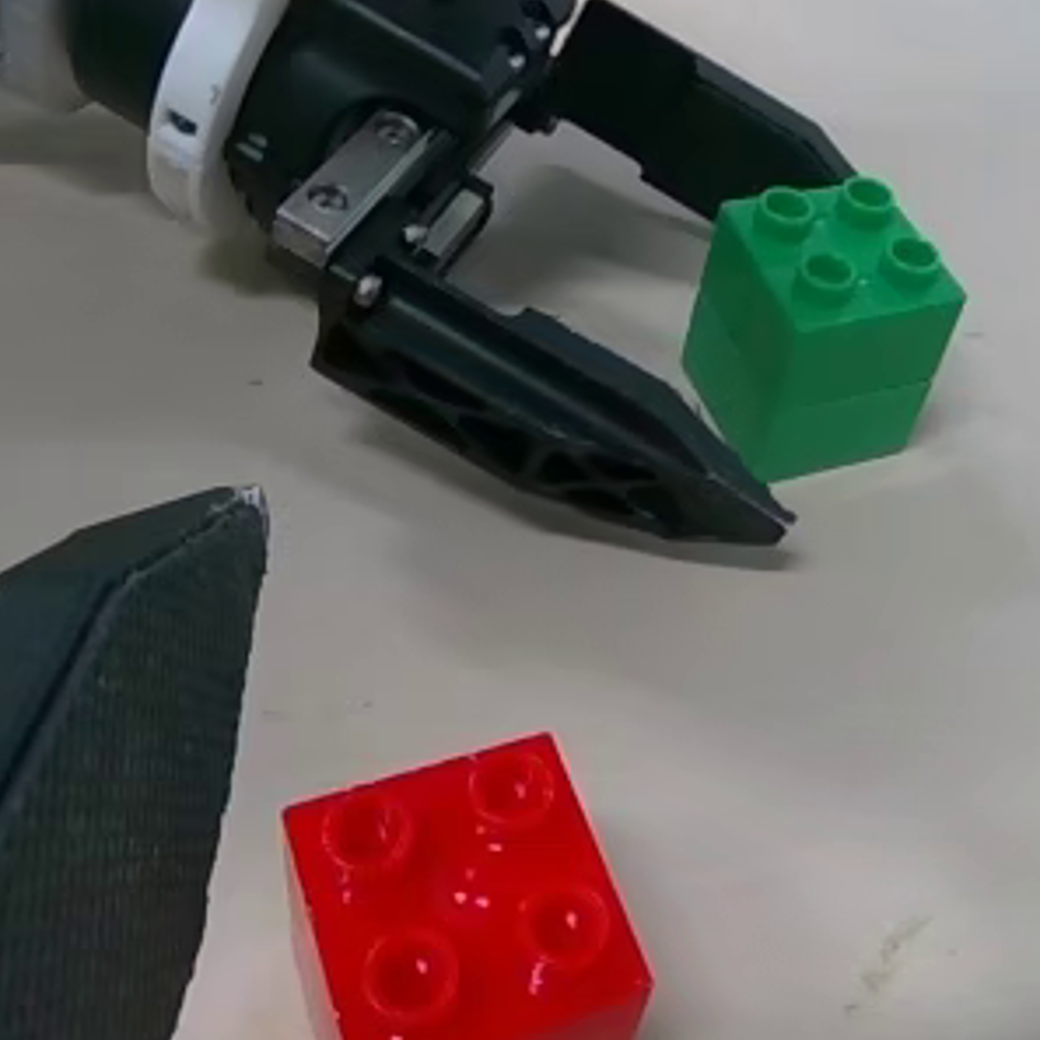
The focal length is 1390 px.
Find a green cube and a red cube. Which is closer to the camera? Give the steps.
Green cube: at (824, 323), depth ≈ 20.1 cm
Red cube: at (467, 954), depth ≈ 12.9 cm
Comparison: 12.9 < 20.1
Answer: red cube
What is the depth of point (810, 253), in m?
0.205
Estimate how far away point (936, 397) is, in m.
0.244
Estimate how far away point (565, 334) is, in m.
0.197
